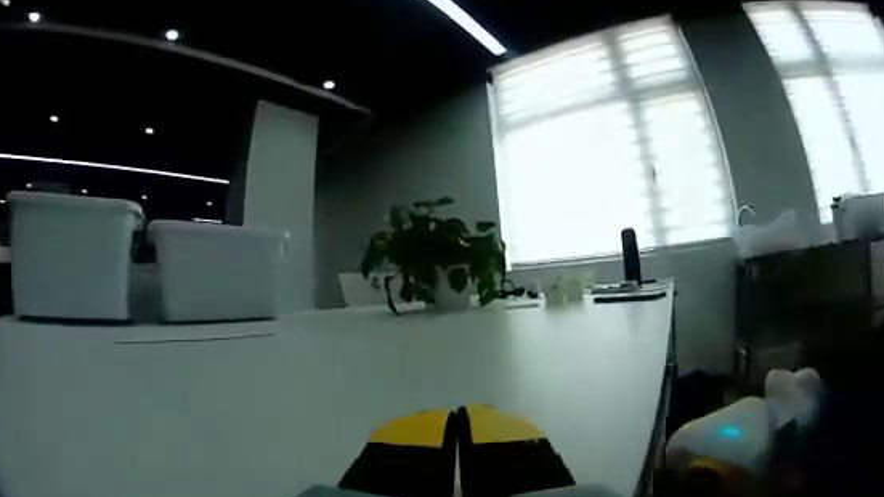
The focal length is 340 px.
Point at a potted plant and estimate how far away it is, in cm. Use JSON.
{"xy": [438, 257], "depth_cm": 92.7}
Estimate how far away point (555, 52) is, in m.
2.331
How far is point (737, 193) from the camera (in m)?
1.540
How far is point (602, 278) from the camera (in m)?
2.036
